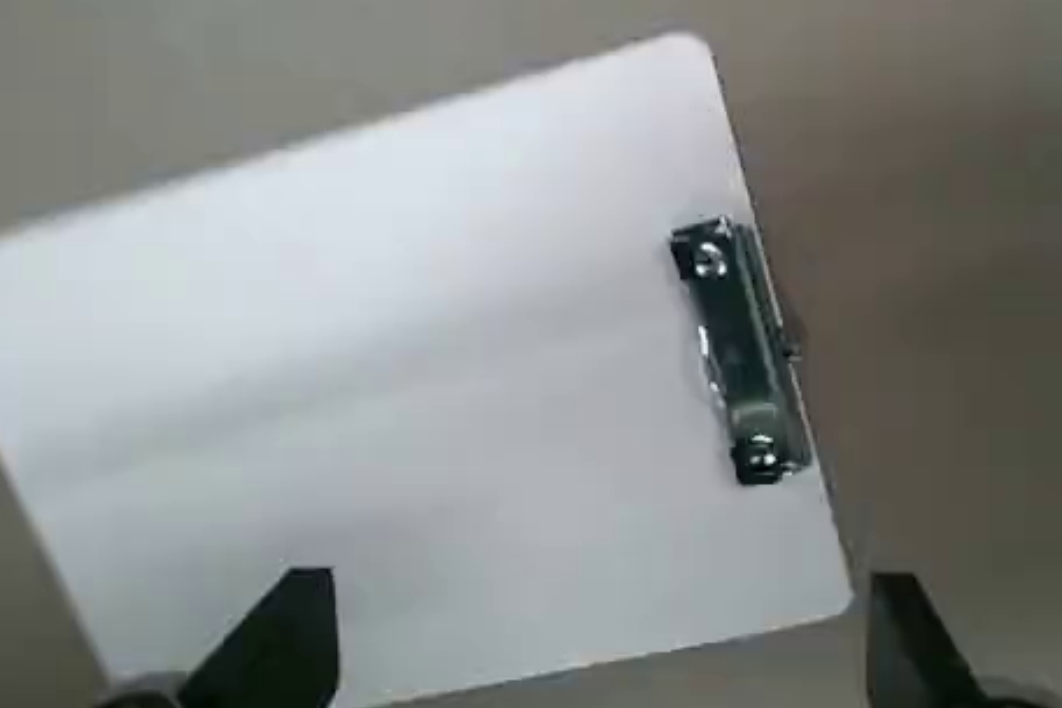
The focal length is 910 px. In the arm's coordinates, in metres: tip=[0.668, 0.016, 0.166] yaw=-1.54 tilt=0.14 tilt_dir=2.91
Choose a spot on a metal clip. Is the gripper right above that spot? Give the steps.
Metal clip: pixel (739, 350)
Where the gripper would land: (657, 313)
Gap right in the image ≈ 0.028 m
Gap up in the image ≈ -0.010 m
Image right, in the arm's axes = (cos(yaw), sin(yaw)) = (cos(-1.54), sin(-1.54)) = (0.031, -1.000)
Image up, in the arm's axes = (-sin(yaw), cos(yaw)) = (1.000, 0.031)
Move = gap right × image right + gap up × image up = 0.028 × (0.031, -1.000) + (-0.010) × (1.000, 0.031) = (-0.009, -0.028) m
Target = tip + move = (0.668, 0.016) + (-0.009, -0.028) = (0.659, -0.012) m
Distance to move = √((-0.009)² + (-0.028)²) = 0.029 m
Lined up (within 0.02 m)? 0.029 ≥ 0.02, so no
